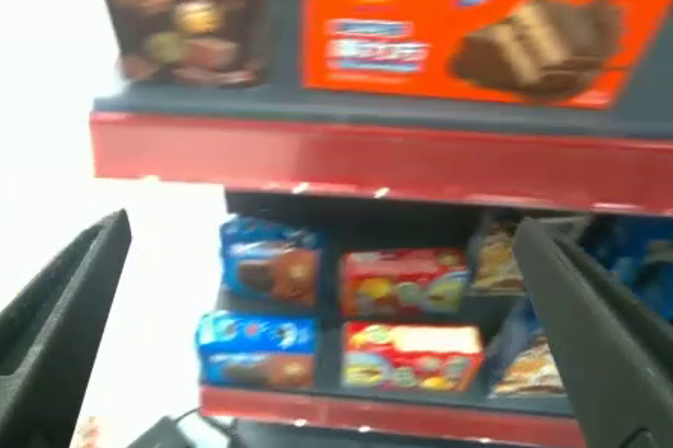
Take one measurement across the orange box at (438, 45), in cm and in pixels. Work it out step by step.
Physical size: about 14.8 cm
Edge pixels: (304, 45), (646, 45)
Apparent size = 646 - 304 = 342 px
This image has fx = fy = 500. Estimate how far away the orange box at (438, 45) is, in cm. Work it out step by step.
Depth = focal length * physical size / apparent size = 500 * 14.8 / 342 = 21.6 cm
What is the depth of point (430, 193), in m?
0.24
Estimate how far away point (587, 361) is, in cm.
9.4
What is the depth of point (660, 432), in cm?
7.5
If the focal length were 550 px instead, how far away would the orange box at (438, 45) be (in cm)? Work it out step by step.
Depth = focal length * physical size / apparent size = 550 * 14.8 / 342 = 23.8 cm
